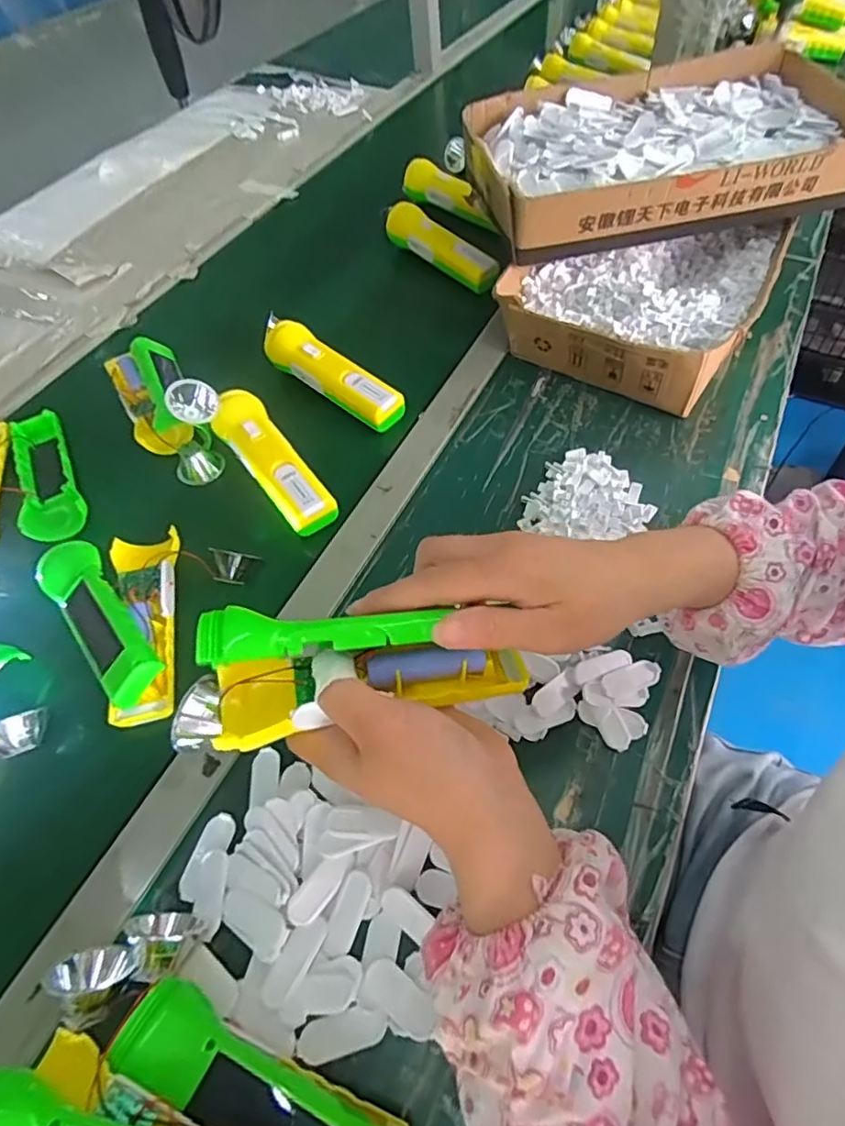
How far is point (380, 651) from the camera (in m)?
0.275
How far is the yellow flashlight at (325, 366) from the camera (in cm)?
62.3
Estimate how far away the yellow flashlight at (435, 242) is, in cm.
75.5
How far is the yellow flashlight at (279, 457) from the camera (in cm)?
54.6
